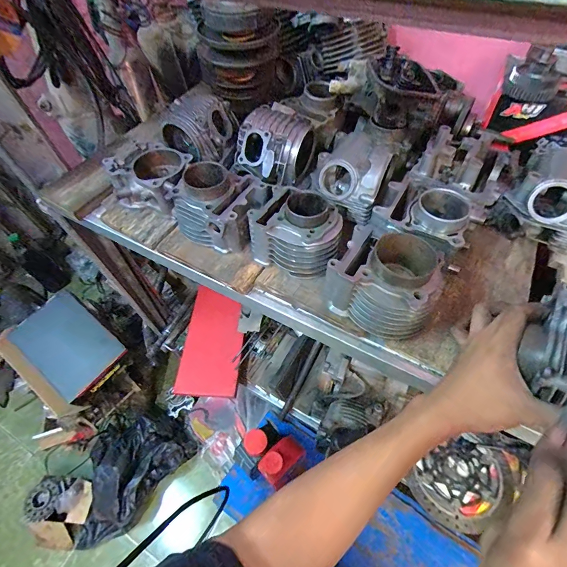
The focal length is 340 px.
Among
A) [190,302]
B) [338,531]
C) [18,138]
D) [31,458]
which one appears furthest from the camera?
[31,458]

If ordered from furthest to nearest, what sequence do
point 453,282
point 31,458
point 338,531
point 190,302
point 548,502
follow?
point 31,458 → point 190,302 → point 453,282 → point 338,531 → point 548,502

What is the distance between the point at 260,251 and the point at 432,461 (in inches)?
28.32

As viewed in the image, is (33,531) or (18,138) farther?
(33,531)

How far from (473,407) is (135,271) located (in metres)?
0.804

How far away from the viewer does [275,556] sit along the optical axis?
1.090 ft

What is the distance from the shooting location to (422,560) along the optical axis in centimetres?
74.9

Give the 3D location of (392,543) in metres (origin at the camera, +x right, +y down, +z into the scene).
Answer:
(0.250, 0.596, 0.781)

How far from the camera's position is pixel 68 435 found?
1.358 meters

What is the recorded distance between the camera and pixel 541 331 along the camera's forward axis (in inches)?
13.29

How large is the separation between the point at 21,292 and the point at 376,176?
1994mm

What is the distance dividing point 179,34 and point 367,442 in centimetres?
93.6

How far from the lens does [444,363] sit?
0.413 metres

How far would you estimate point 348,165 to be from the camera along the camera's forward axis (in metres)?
0.490

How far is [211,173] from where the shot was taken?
502 millimetres

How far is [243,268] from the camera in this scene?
1.646 ft

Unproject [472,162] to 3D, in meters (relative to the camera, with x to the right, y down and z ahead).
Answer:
(0.269, -0.171, 0.483)

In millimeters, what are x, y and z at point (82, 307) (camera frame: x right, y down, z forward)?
(-750, 91, 1271)

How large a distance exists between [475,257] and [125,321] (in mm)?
1452

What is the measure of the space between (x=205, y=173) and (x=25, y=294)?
1818 millimetres

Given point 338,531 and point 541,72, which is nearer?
point 338,531

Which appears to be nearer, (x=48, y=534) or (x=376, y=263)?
(x=376, y=263)

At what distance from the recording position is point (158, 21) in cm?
76.4
